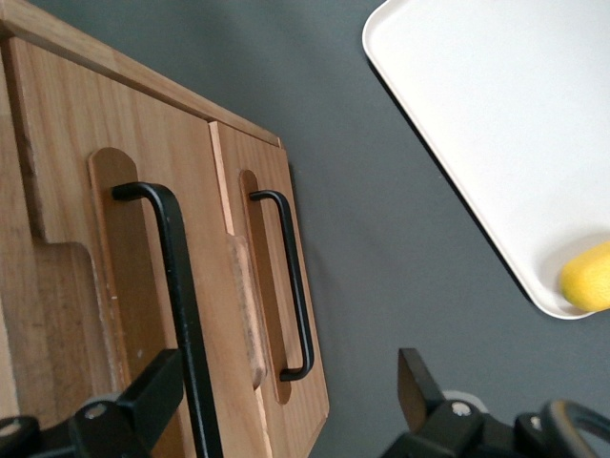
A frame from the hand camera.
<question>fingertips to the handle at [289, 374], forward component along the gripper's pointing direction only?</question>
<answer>15.7 cm</answer>
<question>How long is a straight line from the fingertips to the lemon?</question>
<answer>30.7 cm</answer>
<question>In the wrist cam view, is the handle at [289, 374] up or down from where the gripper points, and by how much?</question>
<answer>down 9.5 cm</answer>
